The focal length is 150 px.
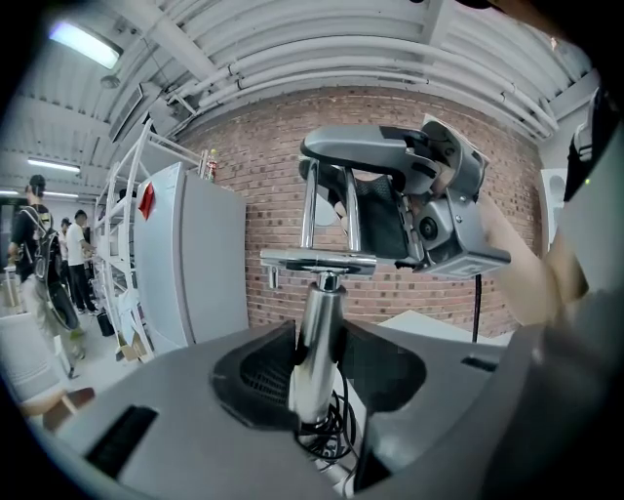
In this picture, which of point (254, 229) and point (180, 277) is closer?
point (180, 277)

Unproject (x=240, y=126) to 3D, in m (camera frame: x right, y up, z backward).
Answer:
(-0.698, 1.170, -1.086)

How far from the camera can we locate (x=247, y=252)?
1.107 metres

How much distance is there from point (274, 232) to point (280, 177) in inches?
16.63

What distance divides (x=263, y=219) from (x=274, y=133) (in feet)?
2.437

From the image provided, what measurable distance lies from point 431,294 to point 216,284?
1422 millimetres

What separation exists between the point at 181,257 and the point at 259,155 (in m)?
0.968

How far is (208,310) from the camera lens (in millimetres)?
677

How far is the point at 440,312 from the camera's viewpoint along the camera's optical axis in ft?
2.839

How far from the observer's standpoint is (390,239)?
116 mm

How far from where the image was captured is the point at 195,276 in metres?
0.605

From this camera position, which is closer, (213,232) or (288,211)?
(213,232)

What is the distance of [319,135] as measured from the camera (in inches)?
3.80

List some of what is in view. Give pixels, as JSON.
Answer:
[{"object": "black cable", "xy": [329, 442]}]

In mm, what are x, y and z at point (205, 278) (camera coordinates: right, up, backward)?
(-568, -158, -668)

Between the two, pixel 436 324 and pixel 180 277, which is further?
pixel 436 324

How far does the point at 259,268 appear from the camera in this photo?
1092mm

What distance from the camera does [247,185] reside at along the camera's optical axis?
108.2 centimetres
